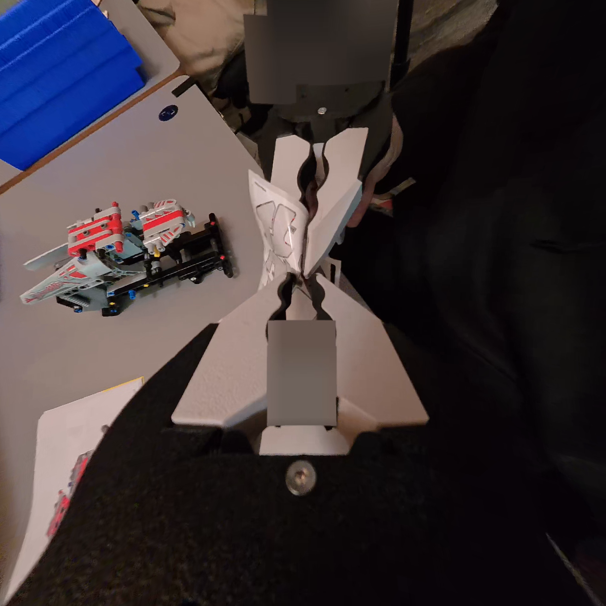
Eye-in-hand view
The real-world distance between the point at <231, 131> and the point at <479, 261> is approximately 0.356 m.
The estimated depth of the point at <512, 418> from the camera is 0.182 m.
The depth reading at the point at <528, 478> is 0.174 m.
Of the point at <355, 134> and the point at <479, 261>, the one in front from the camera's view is the point at <355, 134>.
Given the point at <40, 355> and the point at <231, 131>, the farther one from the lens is the point at <231, 131>.
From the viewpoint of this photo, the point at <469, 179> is 0.201 m away.
